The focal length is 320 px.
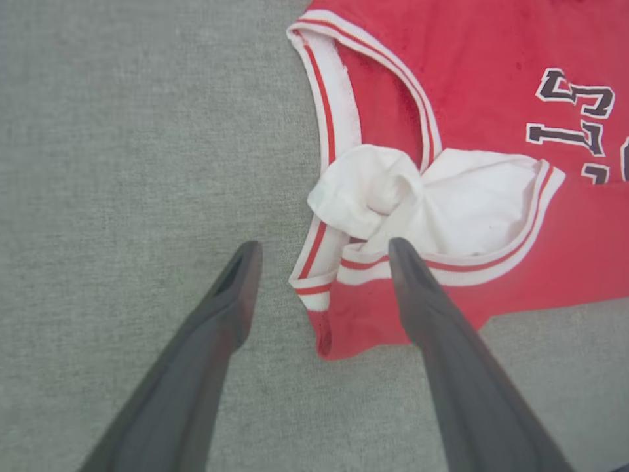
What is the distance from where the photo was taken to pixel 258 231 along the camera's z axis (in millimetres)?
165

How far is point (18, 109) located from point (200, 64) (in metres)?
0.092

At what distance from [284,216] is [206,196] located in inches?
1.57

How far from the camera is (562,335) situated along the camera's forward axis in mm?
185

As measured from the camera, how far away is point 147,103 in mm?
170

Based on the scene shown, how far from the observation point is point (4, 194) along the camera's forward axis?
6.17 inches

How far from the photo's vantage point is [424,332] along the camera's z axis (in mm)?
75

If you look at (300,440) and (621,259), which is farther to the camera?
(621,259)

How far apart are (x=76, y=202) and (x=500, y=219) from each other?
20.5 centimetres

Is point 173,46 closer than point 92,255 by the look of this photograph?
No

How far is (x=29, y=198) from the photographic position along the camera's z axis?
15.7cm

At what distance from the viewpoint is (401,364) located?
0.551 ft

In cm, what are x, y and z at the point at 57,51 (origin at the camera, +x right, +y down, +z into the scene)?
(-13.7, -9.8, 17.1)

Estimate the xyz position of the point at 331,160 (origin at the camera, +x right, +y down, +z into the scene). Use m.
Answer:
(0.010, -0.041, 0.173)

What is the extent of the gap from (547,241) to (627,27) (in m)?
0.221

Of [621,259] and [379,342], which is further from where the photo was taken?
[621,259]

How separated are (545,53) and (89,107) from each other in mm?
279

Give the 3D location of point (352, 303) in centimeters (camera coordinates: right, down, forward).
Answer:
(1.8, 3.2, 15.4)

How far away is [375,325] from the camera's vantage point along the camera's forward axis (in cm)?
15.6

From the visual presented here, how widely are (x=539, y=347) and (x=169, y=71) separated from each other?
264mm

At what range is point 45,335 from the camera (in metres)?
0.150
